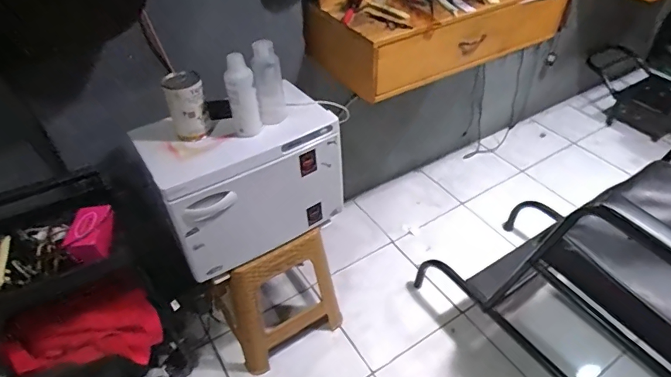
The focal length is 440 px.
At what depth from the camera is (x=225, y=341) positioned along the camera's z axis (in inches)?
57.51

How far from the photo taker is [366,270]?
5.727ft

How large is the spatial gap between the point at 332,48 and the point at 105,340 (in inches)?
42.88

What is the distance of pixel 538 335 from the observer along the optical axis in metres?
1.551

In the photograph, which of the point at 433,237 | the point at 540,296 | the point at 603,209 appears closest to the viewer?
the point at 603,209

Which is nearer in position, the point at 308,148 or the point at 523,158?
the point at 308,148

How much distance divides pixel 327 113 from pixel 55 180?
26.87 inches

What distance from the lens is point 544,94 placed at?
2.346m

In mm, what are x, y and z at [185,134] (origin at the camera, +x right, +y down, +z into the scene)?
(-345, -124, 1009)

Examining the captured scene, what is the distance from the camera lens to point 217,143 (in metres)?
1.007

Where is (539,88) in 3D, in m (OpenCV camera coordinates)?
(1.051, -0.514, 2.251)

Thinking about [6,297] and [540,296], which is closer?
[6,297]

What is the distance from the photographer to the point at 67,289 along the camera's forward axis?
1016 millimetres

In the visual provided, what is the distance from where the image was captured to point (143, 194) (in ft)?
3.726

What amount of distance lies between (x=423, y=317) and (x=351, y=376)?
1.120 feet

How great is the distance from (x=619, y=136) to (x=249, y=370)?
2.140 meters

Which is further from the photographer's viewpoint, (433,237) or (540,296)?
(433,237)

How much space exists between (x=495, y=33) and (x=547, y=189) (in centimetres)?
98.3

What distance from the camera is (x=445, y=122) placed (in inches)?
83.37

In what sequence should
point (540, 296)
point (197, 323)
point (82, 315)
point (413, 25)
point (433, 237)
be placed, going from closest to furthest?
point (82, 315) < point (413, 25) < point (197, 323) < point (540, 296) < point (433, 237)

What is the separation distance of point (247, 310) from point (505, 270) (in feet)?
2.590

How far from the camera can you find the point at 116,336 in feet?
3.643

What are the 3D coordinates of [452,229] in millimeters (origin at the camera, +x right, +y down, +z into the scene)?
(498, 175, 1855)
